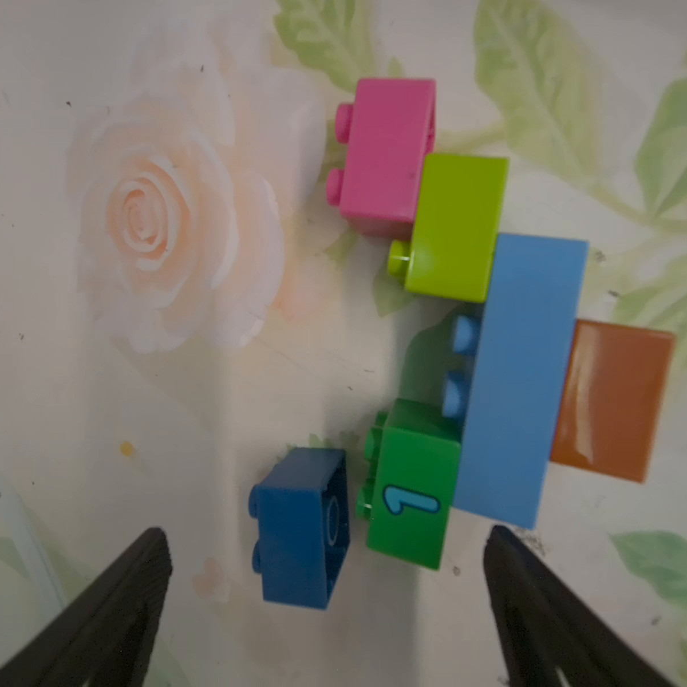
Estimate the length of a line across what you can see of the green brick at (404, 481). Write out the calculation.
True size: about 2.3 cm
Edges: (369, 474), (454, 491)
Apparent size = sqrt((454 - 369)^2 + (491 - 474)^2) = 87 px
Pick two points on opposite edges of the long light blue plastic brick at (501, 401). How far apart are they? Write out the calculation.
True size: about 6.5 cm
Edges: (480, 514), (533, 237)
Apparent size = sqrt((533 - 480)^2 + (514 - 237)^2) = 282 px
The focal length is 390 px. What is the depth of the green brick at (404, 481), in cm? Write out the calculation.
Distance from the camera = focal length * true size / apparent size = 390 * 2.3 / 87 = 10.3 cm
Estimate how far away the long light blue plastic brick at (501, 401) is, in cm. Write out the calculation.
Distance from the camera = focal length * true size / apparent size = 390 * 6.5 / 282 = 9.0 cm
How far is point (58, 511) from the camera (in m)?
0.17
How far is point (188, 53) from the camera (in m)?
0.14
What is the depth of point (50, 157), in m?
0.16
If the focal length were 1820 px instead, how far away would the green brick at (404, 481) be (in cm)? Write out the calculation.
Distance from the camera = focal length * true size / apparent size = 1820 * 2.3 / 87 = 48.1 cm
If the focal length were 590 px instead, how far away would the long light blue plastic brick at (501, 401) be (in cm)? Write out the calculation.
Distance from the camera = focal length * true size / apparent size = 590 * 6.5 / 282 = 13.6 cm
